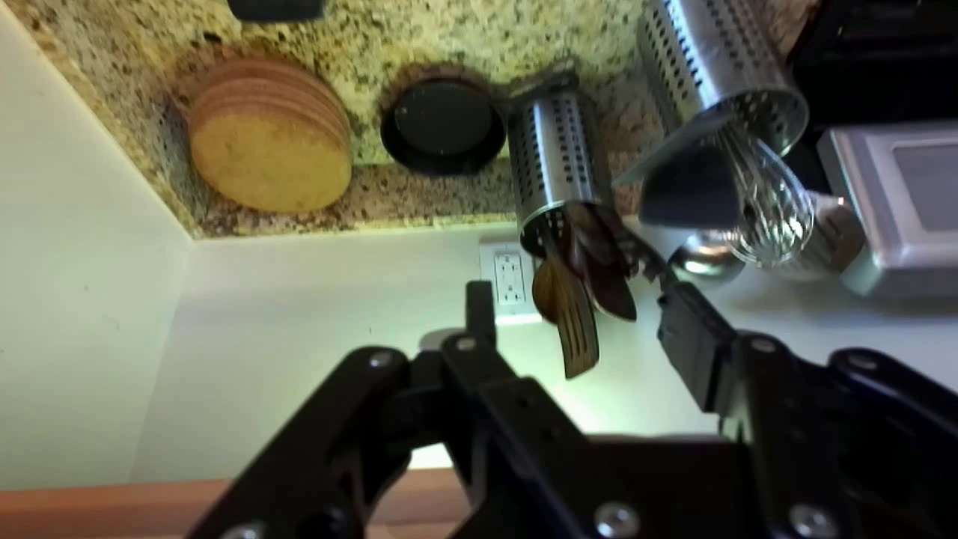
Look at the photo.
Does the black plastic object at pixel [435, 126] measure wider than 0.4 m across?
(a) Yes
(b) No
b
